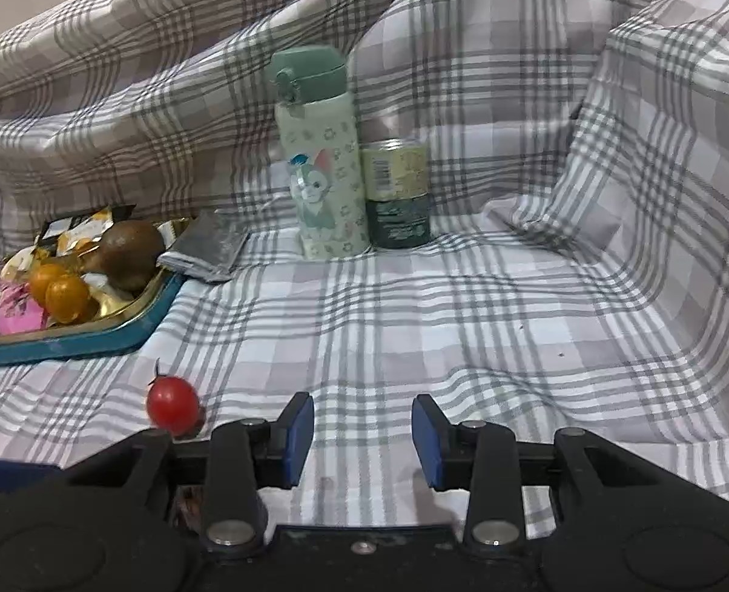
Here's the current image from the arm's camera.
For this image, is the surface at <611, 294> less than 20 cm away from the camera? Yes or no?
No

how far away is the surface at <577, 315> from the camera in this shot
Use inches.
11.2 in

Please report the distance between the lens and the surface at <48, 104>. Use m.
0.407 m

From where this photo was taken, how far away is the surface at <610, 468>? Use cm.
7.5 cm

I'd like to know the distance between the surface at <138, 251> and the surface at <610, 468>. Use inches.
14.3 in

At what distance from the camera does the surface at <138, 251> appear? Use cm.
34.2 cm

